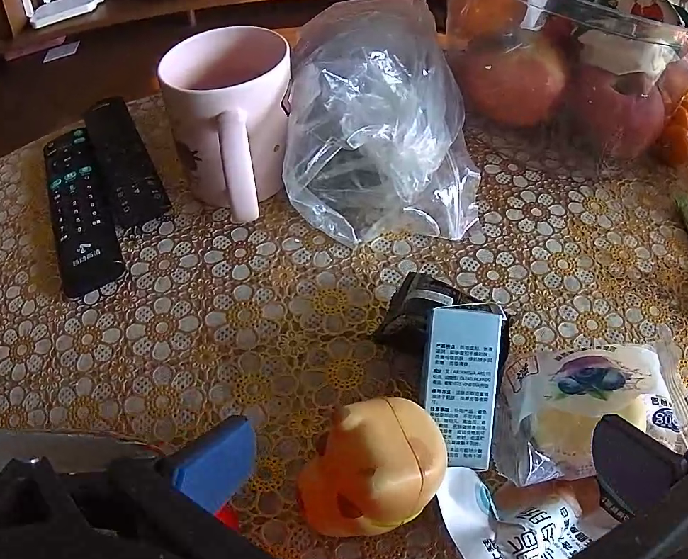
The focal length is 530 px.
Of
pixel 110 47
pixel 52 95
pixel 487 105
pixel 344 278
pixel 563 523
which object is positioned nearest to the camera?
pixel 563 523

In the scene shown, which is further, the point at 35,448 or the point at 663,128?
the point at 663,128

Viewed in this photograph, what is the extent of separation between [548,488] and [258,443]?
13.9 centimetres

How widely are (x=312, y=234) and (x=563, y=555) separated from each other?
23.1cm

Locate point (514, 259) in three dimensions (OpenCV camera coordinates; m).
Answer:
(0.105, -0.013, 0.317)

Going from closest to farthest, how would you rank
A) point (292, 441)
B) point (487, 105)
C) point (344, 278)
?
point (292, 441)
point (344, 278)
point (487, 105)

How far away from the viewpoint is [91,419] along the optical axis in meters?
0.258

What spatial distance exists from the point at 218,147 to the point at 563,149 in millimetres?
259

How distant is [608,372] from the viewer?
0.224 meters

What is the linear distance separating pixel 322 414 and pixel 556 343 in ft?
0.446

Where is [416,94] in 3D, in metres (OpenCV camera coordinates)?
(0.040, -0.108, 0.294)

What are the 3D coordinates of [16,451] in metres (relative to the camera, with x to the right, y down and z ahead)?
(-0.106, 0.052, 0.138)

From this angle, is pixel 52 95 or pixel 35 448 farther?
pixel 52 95

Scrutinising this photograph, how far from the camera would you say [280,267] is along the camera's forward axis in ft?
1.034

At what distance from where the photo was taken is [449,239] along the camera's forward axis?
326mm

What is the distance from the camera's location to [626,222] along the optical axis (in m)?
0.338

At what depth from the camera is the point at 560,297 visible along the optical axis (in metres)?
0.300

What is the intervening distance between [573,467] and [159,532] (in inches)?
7.69

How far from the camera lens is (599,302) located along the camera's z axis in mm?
296

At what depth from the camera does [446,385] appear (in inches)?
8.64

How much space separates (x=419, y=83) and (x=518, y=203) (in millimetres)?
110

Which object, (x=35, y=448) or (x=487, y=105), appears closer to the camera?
(x=35, y=448)

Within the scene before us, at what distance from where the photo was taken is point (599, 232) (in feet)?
1.088
